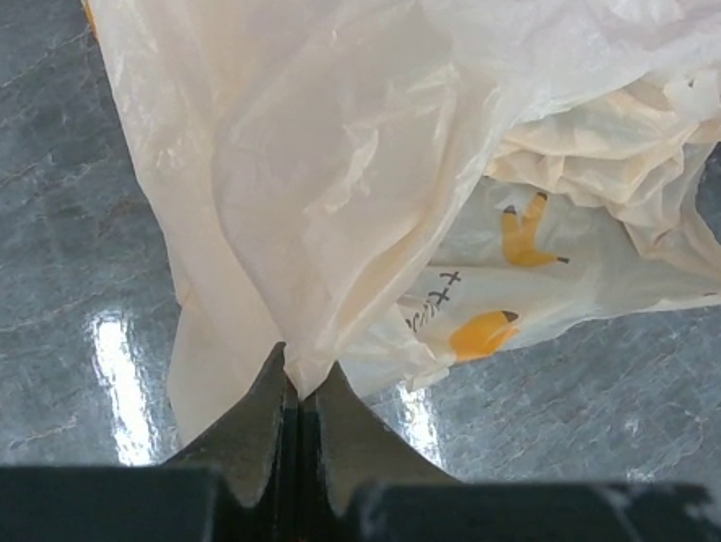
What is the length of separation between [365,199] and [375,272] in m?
0.02

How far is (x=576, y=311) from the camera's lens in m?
0.34

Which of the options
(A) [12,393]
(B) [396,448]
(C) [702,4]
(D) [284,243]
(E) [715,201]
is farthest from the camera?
(E) [715,201]

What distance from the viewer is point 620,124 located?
0.24 metres

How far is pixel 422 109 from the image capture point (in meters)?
0.14

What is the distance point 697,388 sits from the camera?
396 millimetres

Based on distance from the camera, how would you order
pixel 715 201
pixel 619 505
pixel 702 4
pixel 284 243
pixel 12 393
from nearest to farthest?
pixel 619 505, pixel 284 243, pixel 702 4, pixel 12 393, pixel 715 201

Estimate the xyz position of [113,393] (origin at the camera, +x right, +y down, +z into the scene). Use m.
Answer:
(-0.126, 0.062, 0.315)

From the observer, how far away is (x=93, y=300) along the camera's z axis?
314mm

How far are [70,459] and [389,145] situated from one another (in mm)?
258

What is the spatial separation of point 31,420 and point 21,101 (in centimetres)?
16.1

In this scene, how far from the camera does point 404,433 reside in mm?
351

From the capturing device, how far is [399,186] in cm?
13.9

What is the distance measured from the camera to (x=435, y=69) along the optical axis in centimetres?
14.5

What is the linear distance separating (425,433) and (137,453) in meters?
0.15

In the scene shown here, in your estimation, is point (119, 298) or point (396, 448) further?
point (119, 298)

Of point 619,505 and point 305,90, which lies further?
point 305,90

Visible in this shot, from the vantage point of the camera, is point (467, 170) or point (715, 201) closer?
point (467, 170)

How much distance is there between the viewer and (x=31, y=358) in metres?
0.31

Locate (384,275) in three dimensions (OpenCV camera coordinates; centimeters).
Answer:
(0.5, 0.1, 13.5)

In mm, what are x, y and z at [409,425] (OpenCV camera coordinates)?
(26, 85, 352)

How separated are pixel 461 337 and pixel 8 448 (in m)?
0.23
